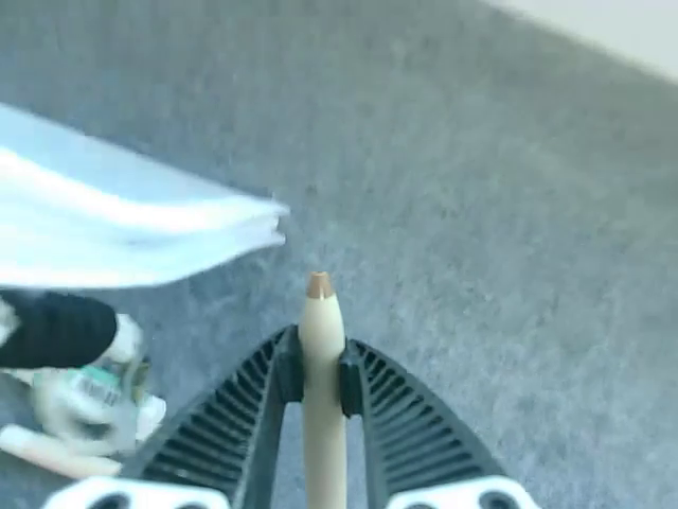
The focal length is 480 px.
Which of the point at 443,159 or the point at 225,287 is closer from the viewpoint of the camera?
the point at 225,287

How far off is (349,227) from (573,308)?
14.2 cm

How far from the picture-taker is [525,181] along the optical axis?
0.32m

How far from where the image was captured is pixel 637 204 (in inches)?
12.69

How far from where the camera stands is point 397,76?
34.5 cm

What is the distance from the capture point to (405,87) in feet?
1.12

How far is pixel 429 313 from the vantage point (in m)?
0.27

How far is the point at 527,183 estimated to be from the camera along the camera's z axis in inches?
12.52

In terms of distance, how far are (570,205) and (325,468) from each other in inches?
10.12

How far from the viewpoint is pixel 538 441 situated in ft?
0.82

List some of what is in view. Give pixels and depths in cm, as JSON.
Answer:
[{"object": "cream pencil", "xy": [319, 313], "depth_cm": 11.5}]

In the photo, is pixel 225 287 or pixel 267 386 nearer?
pixel 267 386

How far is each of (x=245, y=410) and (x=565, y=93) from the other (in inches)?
13.83

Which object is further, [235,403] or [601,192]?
[601,192]

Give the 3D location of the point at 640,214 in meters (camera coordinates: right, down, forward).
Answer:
(0.192, -0.027, 0.319)

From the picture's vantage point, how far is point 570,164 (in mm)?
329

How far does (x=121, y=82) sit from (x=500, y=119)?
0.846ft

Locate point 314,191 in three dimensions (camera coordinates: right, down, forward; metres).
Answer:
(-0.023, -0.040, 0.297)
